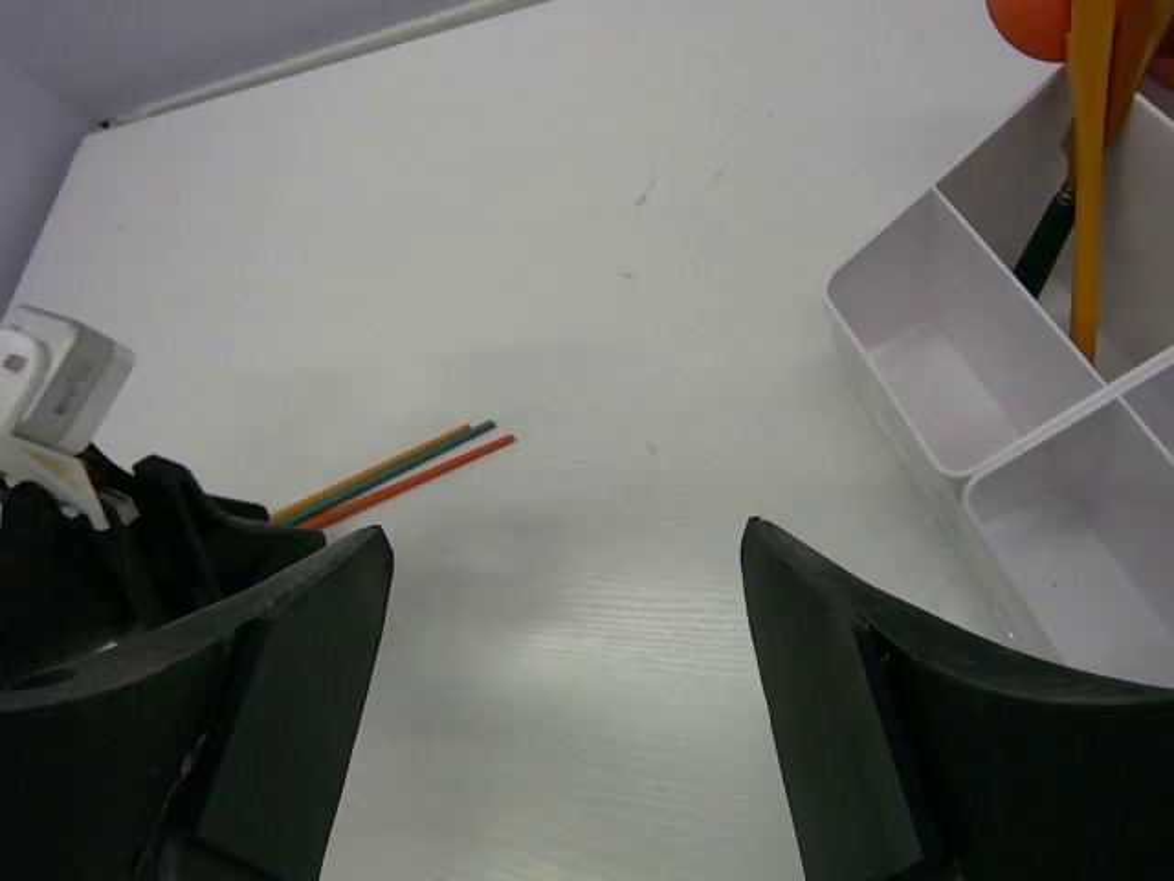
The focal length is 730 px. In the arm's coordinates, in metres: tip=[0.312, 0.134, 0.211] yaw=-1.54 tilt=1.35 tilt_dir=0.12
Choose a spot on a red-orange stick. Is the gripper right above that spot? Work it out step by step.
Red-orange stick: pixel (380, 494)
Where the gripper would land: (758, 669)
Error right in the picture: about -0.201 m
Error up in the picture: about 0.109 m
Picture right, in the arm's axes = (cos(yaw), sin(yaw)) = (cos(-1.54), sin(-1.54)) = (0.031, -1.000)
Picture up, in the arm's axes = (-sin(yaw), cos(yaw)) = (1.000, 0.031)
Move = error right * picture right + error up * picture up = -0.201 * (0.031, -1.000) + 0.109 * (1.000, 0.031) = (0.103, 0.204) m
Target = tip + move = (0.312, 0.134) + (0.103, 0.204) = (0.415, 0.338) m
Distance to move = sqrt(0.103^2 + 0.204^2) = 0.229 m
Lined up (within 0.02 m)? 0.229 >= 0.02, so no
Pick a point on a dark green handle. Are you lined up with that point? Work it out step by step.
Dark green handle: pixel (1037, 261)
Where the gripper would land: (758, 669)
Error right in the picture: about 0.129 m
Error up in the picture: about 0.122 m
Picture right, in the arm's axes = (cos(yaw), sin(yaw)) = (cos(-1.54), sin(-1.54)) = (0.031, -1.000)
Picture up, in the arm's axes = (-sin(yaw), cos(yaw)) = (1.000, 0.031)
Move = error right * picture right + error up * picture up = 0.129 * (0.031, -1.000) + 0.122 * (1.000, 0.031) = (0.126, -0.125) m
Target = tip + move = (0.312, 0.134) + (0.126, -0.125) = (0.438, 0.009) m
Distance to move = sqrt(0.126^2 + (-0.125)^2) = 0.177 m
Lined up (within 0.02 m)? 0.177 >= 0.02, so no
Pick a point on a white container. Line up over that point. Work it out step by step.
White container: pixel (1037, 450)
Where the gripper would land: (758, 669)
Error right in the picture: about 0.108 m
Error up in the picture: about 0.045 m
Picture right, in the arm's axes = (cos(yaw), sin(yaw)) = (cos(-1.54), sin(-1.54)) = (0.031, -1.000)
Picture up, in the arm's axes = (-sin(yaw), cos(yaw)) = (1.000, 0.031)
Move = error right * picture right + error up * picture up = 0.108 * (0.031, -1.000) + 0.045 * (1.000, 0.031) = (0.048, -0.107) m
Target = tip + move = (0.312, 0.134) + (0.048, -0.107) = (0.360, 0.027) m
Distance to move = sqrt(0.048^2 + (-0.107)^2) = 0.117 m
Already lined up (within 0.02 m)? 0.117 >= 0.02, so no
